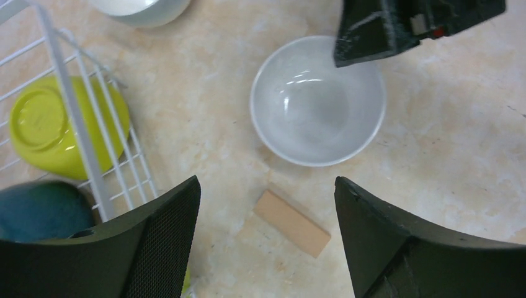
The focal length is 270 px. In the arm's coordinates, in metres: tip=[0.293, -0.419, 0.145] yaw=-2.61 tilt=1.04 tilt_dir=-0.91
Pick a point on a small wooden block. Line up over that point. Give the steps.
Small wooden block: pixel (275, 210)
Going straight down, the gripper lands at: (292, 187)
Offset right in the image ≈ -0.015 m
Offset up in the image ≈ -0.024 m
Image right, in the arm's axes = (cos(yaw), sin(yaw)) = (cos(-2.61), sin(-2.61)) = (-0.862, -0.507)
Image up, in the arm's axes = (-sin(yaw), cos(yaw)) = (0.507, -0.862)
Move = offset right · image right + offset up · image up = -0.015 · (-0.862, -0.507) + (-0.024) · (0.507, -0.862) = (0.001, 0.028) m
Goal = tip + move = (0.293, -0.419) + (0.001, 0.028) = (0.294, -0.391) m
Length of the move = √(0.001² + 0.028²) = 0.028 m
Lined up already (within 0.02 m)? 0.028 ≥ 0.02, so no
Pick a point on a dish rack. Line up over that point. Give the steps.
Dish rack: pixel (53, 56)
Going straight down, the gripper lands at: (292, 187)
Offset right in the image ≈ -0.162 m
Offset up in the image ≈ 0.093 m
Image right, in the arm's axes = (cos(yaw), sin(yaw)) = (cos(-2.61), sin(-2.61)) = (-0.862, -0.507)
Image up, in the arm's axes = (-sin(yaw), cos(yaw)) = (0.507, -0.862)
Move = offset right · image right + offset up · image up = -0.162 · (-0.862, -0.507) + 0.093 · (0.507, -0.862) = (0.187, 0.002) m
Goal = tip + move = (0.293, -0.419) + (0.187, 0.002) = (0.480, -0.417) m
Length of the move = √(0.187² + 0.002²) = 0.187 m
Lined up already (within 0.02 m)? 0.187 ≥ 0.02, so no
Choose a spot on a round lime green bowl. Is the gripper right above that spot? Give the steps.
Round lime green bowl: pixel (41, 130)
Going straight down, the gripper lands at: (292, 187)
Offset right in the image ≈ -0.223 m
Offset up in the image ≈ 0.050 m
Image right, in the arm's axes = (cos(yaw), sin(yaw)) = (cos(-2.61), sin(-2.61)) = (-0.862, -0.507)
Image up, in the arm's axes = (-sin(yaw), cos(yaw)) = (0.507, -0.862)
Move = offset right · image right + offset up · image up = -0.223 · (-0.862, -0.507) + 0.050 · (0.507, -0.862) = (0.218, 0.070) m
Goal = tip + move = (0.293, -0.419) + (0.218, 0.070) = (0.511, -0.349) m
Length of the move = √(0.218² + 0.070²) = 0.229 m
Lined up (within 0.02 m)? 0.229 ≥ 0.02, so no
